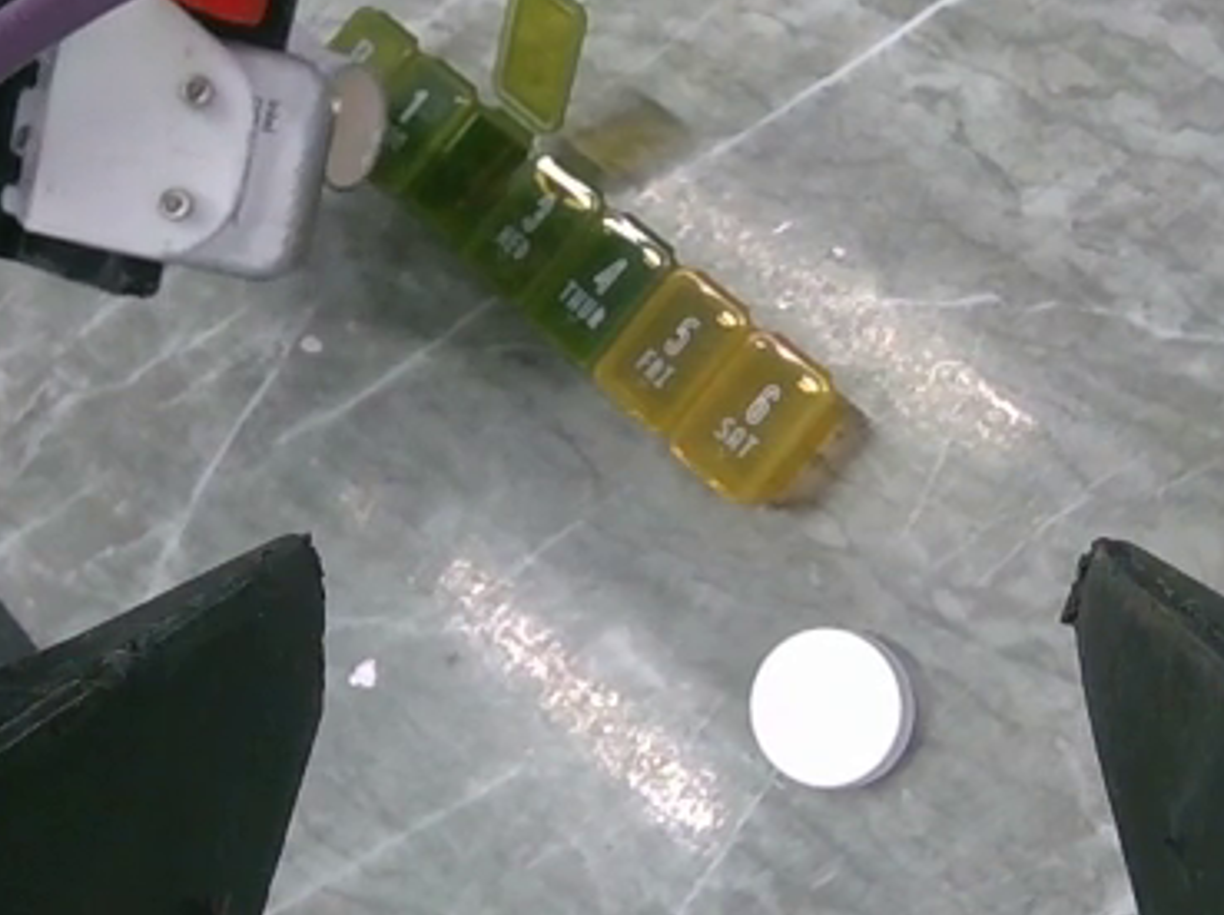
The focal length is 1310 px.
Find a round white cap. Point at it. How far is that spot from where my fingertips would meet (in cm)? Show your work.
Where the fingertips would meet: pixel (701, 572), depth ≈ 14.9 cm
Round white cap: pixel (830, 691), depth ≈ 32.1 cm
Forward = object depth − fingertip depth = 32.1 − 14.9 = 17.2 cm
Right of the fingertips ≈ 2.6 cm
Down from the fingertips ≈ 5.1 cm
Distance = √(forward² + right² + down²) = √(17.2² + 2.6² + 5.1²) = 18.1 cm
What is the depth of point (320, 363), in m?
0.41
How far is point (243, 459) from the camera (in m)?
0.41
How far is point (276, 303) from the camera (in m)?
0.42
